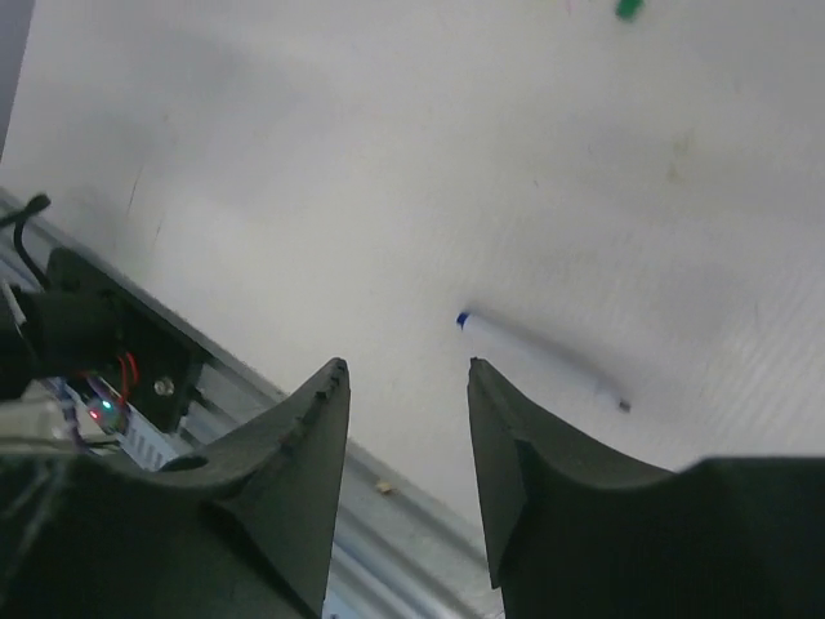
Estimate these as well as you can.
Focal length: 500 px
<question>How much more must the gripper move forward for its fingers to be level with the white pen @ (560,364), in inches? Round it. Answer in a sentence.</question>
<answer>Along where the gripper points, the separation between its tips and the white pen @ (560,364) is 2in.</answer>
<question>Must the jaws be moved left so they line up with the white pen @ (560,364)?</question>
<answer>no</answer>
